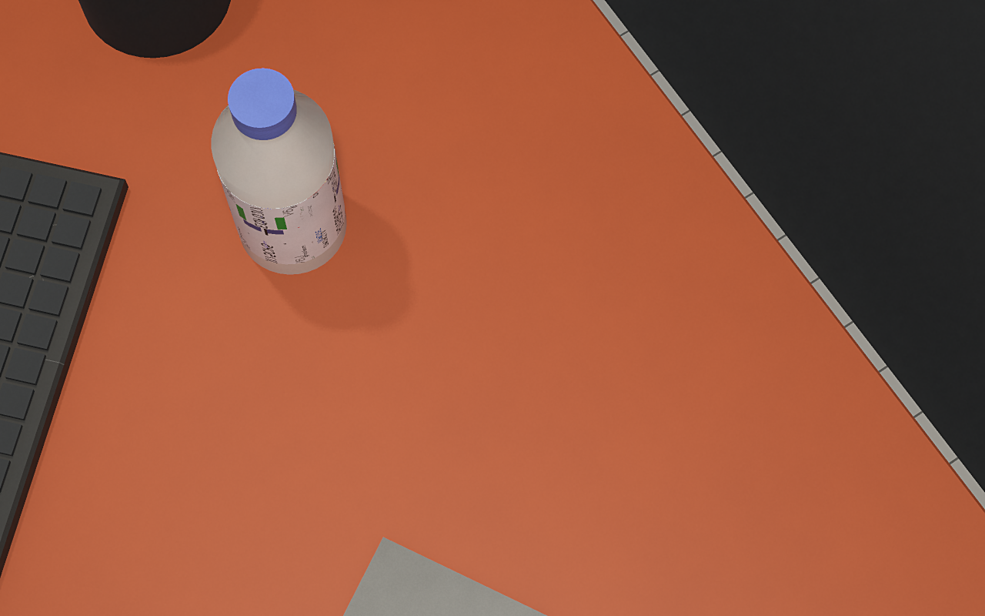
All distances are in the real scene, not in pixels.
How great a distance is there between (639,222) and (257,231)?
20.6cm

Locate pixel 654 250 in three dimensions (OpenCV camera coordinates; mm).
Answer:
(86, -31, 911)

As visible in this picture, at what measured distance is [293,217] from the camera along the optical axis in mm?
834

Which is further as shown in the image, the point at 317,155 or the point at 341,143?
the point at 341,143

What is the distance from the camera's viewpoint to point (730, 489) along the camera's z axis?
0.867 metres

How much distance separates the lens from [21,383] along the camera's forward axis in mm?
866

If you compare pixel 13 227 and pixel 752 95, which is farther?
pixel 752 95

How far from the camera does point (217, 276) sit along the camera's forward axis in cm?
90.2

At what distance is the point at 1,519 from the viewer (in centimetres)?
84.2

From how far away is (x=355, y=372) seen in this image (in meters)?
0.885

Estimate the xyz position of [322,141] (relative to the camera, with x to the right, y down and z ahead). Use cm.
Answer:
(-8.0, -7.9, 80.9)

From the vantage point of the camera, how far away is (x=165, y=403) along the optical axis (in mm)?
878

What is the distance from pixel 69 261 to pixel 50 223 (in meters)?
0.024

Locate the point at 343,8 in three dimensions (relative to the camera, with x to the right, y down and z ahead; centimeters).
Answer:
(-8.3, -16.8, 95.8)

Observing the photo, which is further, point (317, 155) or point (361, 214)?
point (361, 214)

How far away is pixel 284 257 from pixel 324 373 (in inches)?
2.49

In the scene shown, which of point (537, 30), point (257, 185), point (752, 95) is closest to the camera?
point (257, 185)

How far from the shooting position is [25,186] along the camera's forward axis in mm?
900

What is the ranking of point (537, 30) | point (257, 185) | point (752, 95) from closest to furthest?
point (257, 185)
point (537, 30)
point (752, 95)

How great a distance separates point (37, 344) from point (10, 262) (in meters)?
0.048

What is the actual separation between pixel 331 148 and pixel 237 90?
60mm

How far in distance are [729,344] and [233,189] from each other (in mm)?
270

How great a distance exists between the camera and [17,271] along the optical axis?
887 mm
